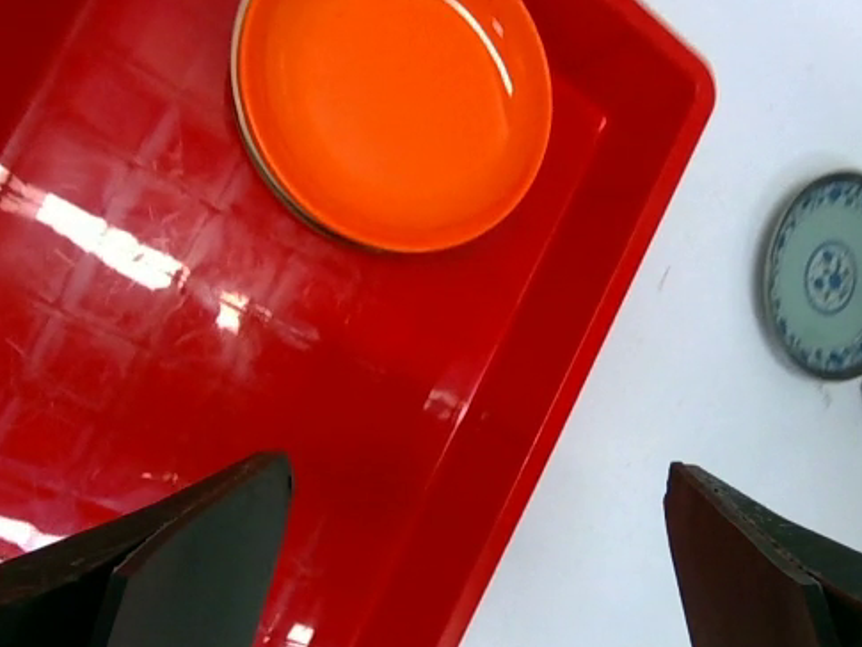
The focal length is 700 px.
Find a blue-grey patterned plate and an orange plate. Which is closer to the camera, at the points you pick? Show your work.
Blue-grey patterned plate: pixel (839, 255), depth ≈ 51.1 cm
Orange plate: pixel (391, 86), depth ≈ 32.8 cm
Comparison: 32.8 < 51.1
Closer to the camera: orange plate
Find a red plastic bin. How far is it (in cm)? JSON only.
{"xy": [143, 326], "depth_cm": 33.0}
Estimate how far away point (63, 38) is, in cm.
30.1
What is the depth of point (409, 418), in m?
0.391
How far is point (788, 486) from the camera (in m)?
0.526
